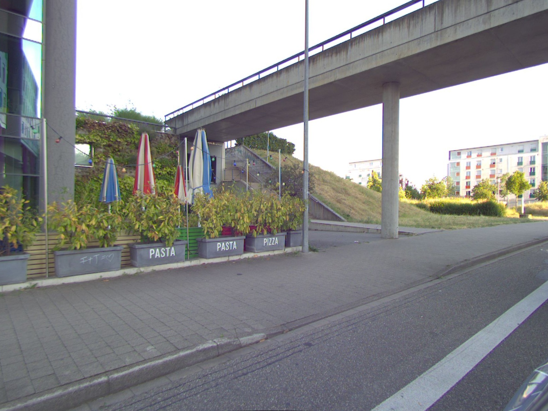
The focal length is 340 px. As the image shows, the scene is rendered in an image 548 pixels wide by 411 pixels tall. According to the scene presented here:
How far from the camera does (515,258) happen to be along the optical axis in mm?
8709

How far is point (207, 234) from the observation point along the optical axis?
7475mm

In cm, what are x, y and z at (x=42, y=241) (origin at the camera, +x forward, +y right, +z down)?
(572, -390, 58)

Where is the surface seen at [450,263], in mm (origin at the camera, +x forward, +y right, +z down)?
(7408, 3832, 1202)

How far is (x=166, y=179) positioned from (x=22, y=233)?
1592 centimetres

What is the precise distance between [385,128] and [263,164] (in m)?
13.9

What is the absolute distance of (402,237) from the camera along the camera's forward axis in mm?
12362

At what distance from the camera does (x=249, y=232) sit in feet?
27.6

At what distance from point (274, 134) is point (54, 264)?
83.1 feet

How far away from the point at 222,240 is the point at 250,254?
36.7 inches

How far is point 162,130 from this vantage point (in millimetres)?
23689

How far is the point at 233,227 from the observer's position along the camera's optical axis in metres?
7.89

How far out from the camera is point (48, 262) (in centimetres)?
576

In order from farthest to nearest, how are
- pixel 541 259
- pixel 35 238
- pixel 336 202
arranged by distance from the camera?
pixel 336 202
pixel 541 259
pixel 35 238

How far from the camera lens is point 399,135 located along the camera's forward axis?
12334 millimetres

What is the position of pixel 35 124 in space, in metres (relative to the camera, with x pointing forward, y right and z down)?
(5.44, -3.83, -1.26)

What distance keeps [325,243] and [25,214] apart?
7.52m

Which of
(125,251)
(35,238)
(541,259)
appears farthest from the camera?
(541,259)

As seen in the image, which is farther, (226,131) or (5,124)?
(226,131)

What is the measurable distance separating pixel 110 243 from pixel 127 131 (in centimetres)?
1501

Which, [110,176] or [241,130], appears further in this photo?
[241,130]

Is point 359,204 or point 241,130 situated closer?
point 241,130

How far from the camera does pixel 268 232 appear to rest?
8.85 metres
